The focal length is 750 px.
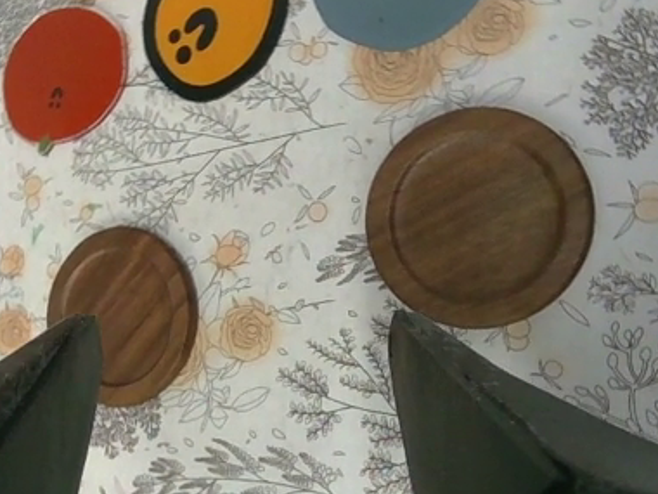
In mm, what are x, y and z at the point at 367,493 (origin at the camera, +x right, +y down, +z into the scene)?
(16, 104, 321)

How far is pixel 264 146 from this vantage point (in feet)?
1.16

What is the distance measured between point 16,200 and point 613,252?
1.006 ft

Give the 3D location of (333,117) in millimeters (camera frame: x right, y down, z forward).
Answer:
(1, -59, 343)

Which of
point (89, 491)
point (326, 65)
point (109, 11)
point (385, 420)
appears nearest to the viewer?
point (385, 420)

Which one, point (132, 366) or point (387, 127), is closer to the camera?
point (387, 127)

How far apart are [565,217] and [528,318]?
4.2 centimetres

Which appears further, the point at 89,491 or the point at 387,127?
the point at 89,491

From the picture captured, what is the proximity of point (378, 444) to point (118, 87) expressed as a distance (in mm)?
223

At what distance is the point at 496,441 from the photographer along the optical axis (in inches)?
3.48

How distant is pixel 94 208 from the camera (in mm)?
388

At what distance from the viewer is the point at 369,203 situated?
32.7 cm

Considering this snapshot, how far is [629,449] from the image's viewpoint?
85 mm

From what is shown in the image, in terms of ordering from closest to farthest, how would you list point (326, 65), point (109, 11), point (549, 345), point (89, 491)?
1. point (549, 345)
2. point (326, 65)
3. point (89, 491)
4. point (109, 11)

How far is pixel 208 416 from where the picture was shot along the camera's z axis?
1.152 feet

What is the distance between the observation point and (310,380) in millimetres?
335

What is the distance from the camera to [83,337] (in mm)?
131

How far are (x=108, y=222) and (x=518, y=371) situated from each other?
0.705 ft

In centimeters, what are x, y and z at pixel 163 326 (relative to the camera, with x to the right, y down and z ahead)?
(-8.1, 3.9, 35.8)

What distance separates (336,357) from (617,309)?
0.11 m

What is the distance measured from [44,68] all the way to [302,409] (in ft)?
0.78

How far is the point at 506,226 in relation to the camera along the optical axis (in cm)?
30.6

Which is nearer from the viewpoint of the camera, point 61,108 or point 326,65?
point 326,65
